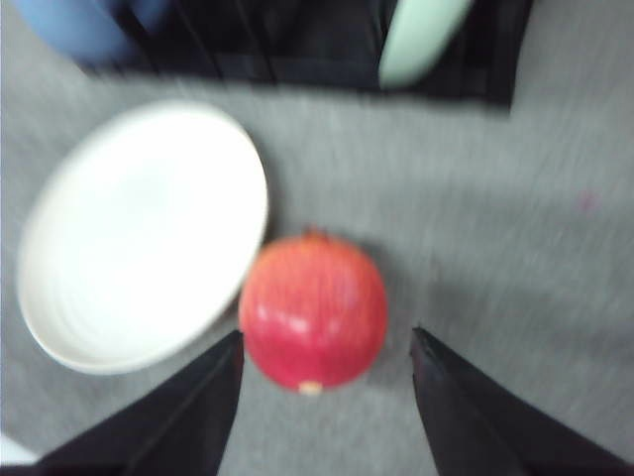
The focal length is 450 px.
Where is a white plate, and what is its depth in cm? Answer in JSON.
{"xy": [138, 232], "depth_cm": 34.2}
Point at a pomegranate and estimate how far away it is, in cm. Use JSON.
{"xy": [312, 312], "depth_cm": 20.1}
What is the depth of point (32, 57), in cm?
48.0
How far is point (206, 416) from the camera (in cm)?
9.4
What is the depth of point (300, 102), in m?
0.342
